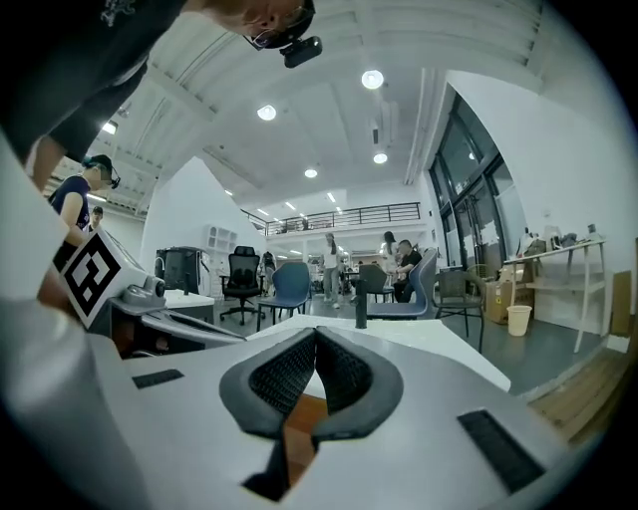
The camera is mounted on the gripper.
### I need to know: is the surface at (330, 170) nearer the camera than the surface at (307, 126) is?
No.

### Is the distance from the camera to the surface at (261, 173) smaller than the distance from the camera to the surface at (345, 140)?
No.

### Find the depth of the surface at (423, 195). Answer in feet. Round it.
16

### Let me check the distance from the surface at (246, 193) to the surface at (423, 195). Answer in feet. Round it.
28

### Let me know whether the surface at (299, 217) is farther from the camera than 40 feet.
No.

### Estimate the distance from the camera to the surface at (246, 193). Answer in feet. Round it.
25

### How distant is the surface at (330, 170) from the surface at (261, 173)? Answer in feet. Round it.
10

